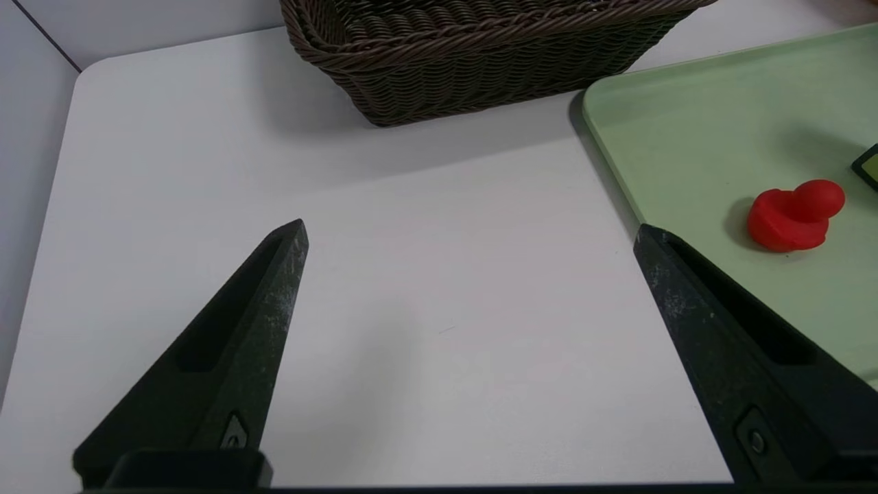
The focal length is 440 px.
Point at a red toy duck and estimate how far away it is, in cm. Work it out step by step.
Location: (791, 213)
Edge pixels: (791, 191), (804, 249)
Size in pixels = sqrt((804 - 791)**2 + (249 - 191)**2) = 59 px
Real size ~ 3.8 cm
Distance = focal length * real size / size in pixels = 440 * 3.8 / 59 = 28.3 cm
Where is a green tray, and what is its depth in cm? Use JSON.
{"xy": [724, 127], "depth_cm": 34.8}
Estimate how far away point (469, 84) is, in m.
0.326
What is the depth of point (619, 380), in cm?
26.1
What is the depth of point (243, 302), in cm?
8.8
